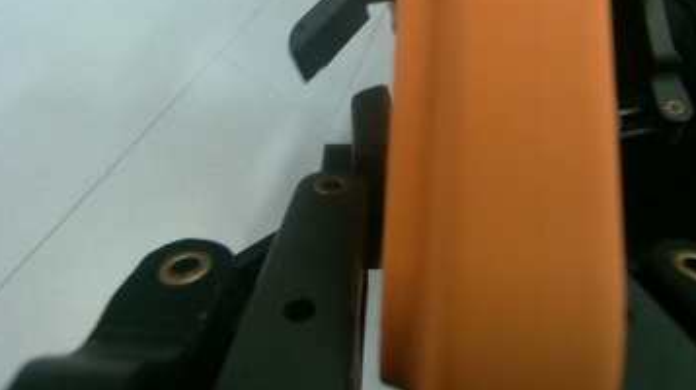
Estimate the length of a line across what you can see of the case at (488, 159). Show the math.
Actual span ~ 2.9 cm
Edge pixels: (388, 159), (618, 159)
Span in pixels = 618 - 388 = 230 px
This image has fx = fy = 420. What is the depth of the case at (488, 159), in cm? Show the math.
Depth = focal length * actual span / span in pixels = 420 * 2.9 / 230 = 5.3 cm
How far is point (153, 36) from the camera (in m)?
0.27
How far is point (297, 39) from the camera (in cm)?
16.3
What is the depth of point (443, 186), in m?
0.05
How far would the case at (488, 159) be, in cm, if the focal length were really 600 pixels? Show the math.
Depth = focal length * actual span / span in pixels = 600 * 2.9 / 230 = 7.6 cm
